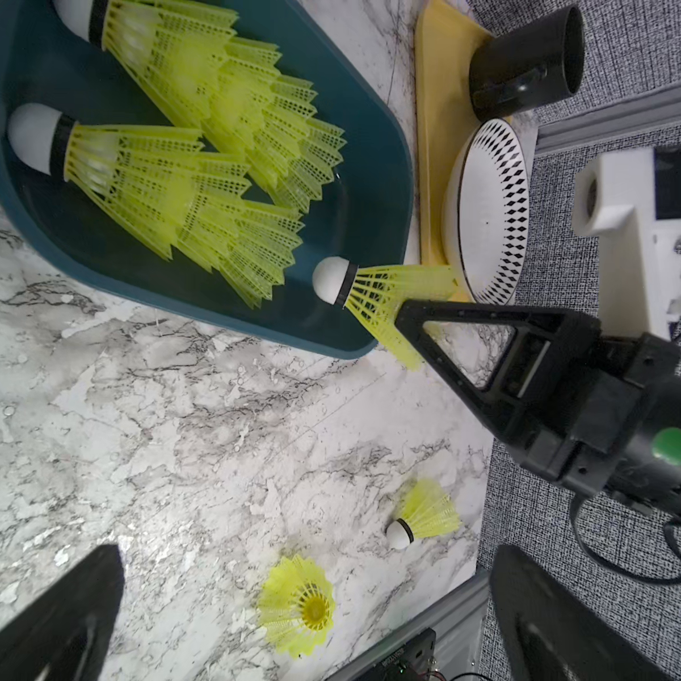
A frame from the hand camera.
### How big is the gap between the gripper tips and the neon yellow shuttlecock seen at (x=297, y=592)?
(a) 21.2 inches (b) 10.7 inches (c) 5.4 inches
(b)

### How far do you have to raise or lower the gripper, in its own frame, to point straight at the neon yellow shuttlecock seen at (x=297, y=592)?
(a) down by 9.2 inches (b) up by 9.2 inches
(a)

